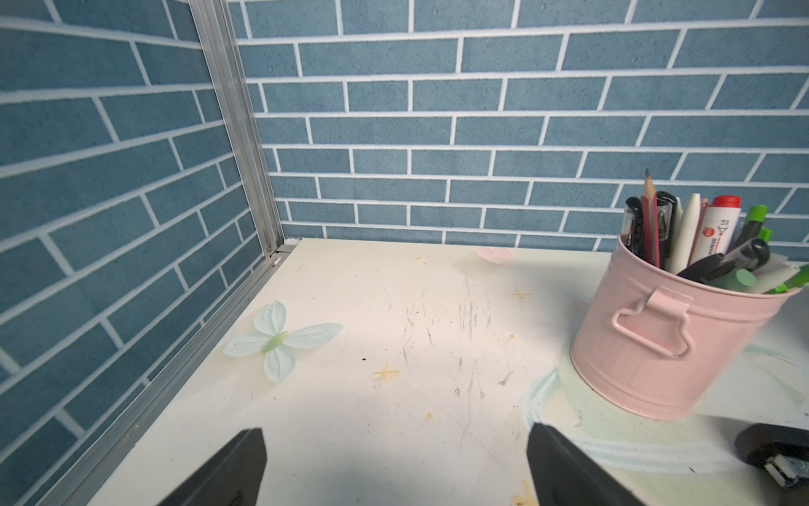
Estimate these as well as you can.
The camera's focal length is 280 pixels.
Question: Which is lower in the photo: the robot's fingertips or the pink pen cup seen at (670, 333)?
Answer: The robot's fingertips.

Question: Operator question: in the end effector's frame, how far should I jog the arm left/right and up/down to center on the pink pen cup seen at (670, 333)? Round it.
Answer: Right by 0.18 m and down by 0.03 m.

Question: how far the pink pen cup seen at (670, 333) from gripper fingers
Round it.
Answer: About 0.20 m.

